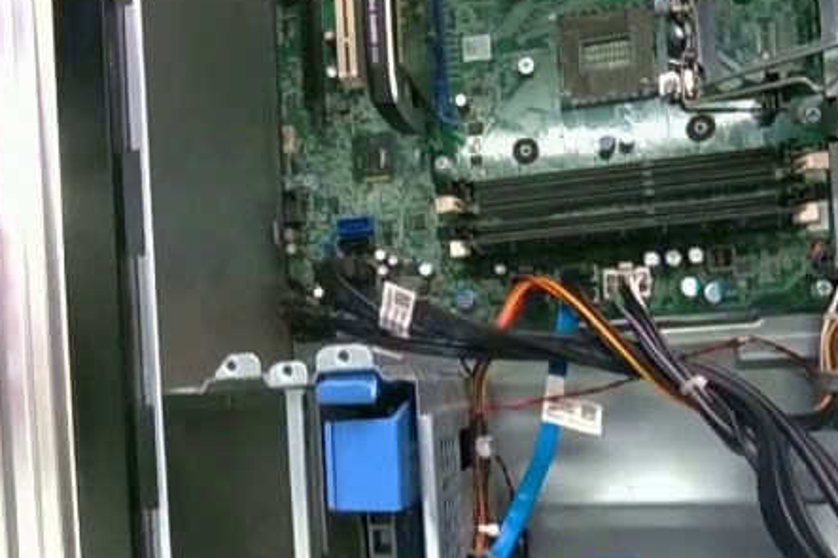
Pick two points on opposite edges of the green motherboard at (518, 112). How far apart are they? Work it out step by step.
True size ≈ 24.6 cm
Edge pixels: (282, 115), (827, 110)
Size in the image = √((827 - 282)² + (115 - 110)²) = 545 px
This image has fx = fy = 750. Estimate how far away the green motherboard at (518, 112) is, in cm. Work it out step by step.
Depth = focal length × true size / size in the image = 750 × 24.6 / 545 = 33.9 cm
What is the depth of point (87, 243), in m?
0.223
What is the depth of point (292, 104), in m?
0.375
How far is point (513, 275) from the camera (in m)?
0.323
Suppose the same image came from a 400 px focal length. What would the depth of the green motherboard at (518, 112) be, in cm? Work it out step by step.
Depth = focal length × true size / size in the image = 400 × 24.6 / 545 = 18.1 cm
